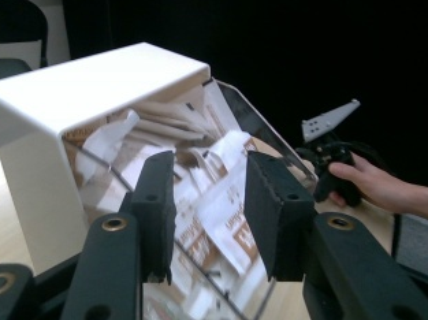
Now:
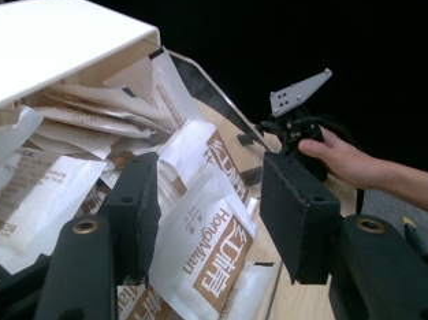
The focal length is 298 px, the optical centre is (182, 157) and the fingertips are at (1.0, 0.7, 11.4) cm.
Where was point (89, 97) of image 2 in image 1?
[160, 111]
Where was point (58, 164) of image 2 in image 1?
[144, 149]
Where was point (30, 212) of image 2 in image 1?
[126, 180]
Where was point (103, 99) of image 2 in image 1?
[169, 112]
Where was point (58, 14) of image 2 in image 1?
[142, 56]
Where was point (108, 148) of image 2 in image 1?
[173, 146]
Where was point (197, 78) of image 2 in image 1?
[237, 100]
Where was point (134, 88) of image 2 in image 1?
[193, 104]
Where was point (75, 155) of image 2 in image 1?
[154, 145]
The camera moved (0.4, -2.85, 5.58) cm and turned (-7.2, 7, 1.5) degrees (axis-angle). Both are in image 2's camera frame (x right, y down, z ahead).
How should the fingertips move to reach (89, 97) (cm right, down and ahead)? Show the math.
In image 1: (160, 111)
Lens distortion: small
Without the rotation = (160, 111) rotated by (7.2, -7, -1.5) degrees = (120, 72)
Shift in x = 120 - 89 = 31 px
Pixels from centre = 120 - 182 = -62 px
Depth = (focal length * move right - pixels from centre * move ahead) / shift = (298 * 0.4 - (-62) * 5.58) / 31 = (119.2 - (-345.96)) / 31 = 465.16 / 31 = 15.0 cm
Right of the camera = (x - centre x) * depth / focal length = (89 - 182) * 15.0 / 298 = -4.7 cm
Down from the camera = (y - centre y) * depth / focal length = (97 - 157) * 15.0 / 298 = -3.0 cm
From the fingertips = (right, down, depth) - fingertips = (-4.7, -3.0, 15.0) - (1.0, 0.7, 11.4) = (-5.7, -3.7, 3.6) cm
Is that point where the fingertips would close? no
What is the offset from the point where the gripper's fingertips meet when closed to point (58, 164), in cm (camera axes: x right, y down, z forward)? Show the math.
In image 1: (144, 149)
Lens distortion: small
Without the rotation = (144, 149) rotated by (7.2, -7, -1.5) degrees = (105, 112)
Shift in y = 112 - 164 = -52 px
Pixels from centre = 112 - 157 = -45 px
Depth = (focal length * move down - pixels from centre * move ahead) / shift = (298 * (-2.85) - (-45) * 5.58) / (-52) = (-849.3 - (-251.1)) / (-52) = -598.2 / (-52) = 11.5 cm
Right of the camera = (x - centre x) * depth / focal length = (58 - 182) * 11.5 / 298 = -4.8 cm
Down from the camera = (y - centre y) * depth / focal length = (164 - 157) * 11.5 / 298 = 0.3 cm
From the fingertips = (right, down, depth) - fingertips = (-4.8, 0.3, 11.5) - (1.0, 0.7, 11.4) = (-5.8, -0.4, 0.1) cm
Is that point where the fingertips would close? no
